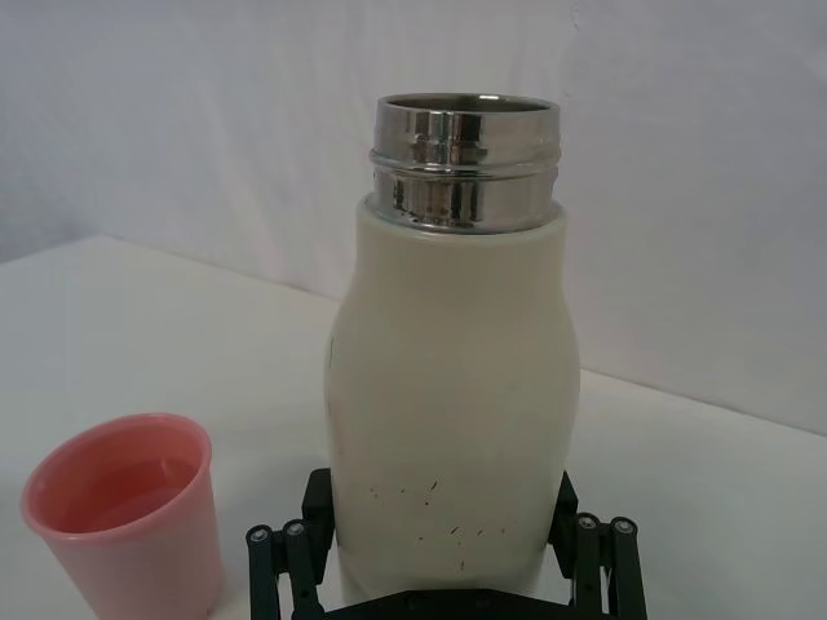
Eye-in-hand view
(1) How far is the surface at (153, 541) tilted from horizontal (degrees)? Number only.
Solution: 83
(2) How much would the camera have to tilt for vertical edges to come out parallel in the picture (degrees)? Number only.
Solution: 28
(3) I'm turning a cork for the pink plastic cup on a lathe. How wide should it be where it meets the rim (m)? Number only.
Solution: 0.062
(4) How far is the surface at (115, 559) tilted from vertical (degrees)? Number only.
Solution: 7
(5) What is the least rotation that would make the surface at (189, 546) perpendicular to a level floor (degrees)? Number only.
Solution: 6
